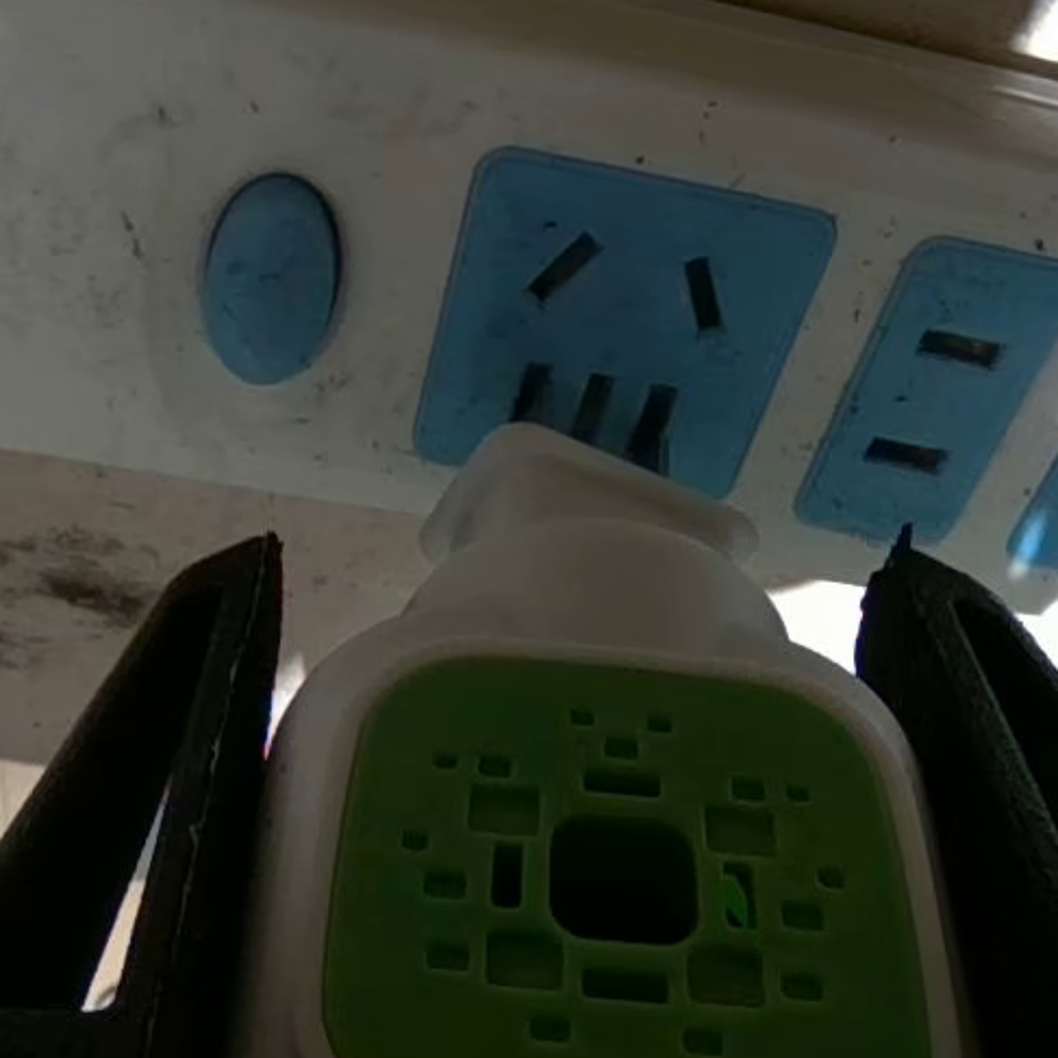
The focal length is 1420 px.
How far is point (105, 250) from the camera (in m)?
0.140
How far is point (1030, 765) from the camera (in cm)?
10.4
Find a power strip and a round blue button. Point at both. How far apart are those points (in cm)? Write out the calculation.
Power strip: at (363, 209), depth: about 13.7 cm
Round blue button: at (270, 276), depth: about 13.9 cm
Difference in the image plane: about 1.1 cm
Depth difference = 13.9 - 13.7 = 0.2 cm
Distance = sqrt(difference in the image plane^2 + depth difference^2) = sqrt(1.1^2 + 0.2^2) = 1.1 cm
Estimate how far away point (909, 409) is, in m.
0.152
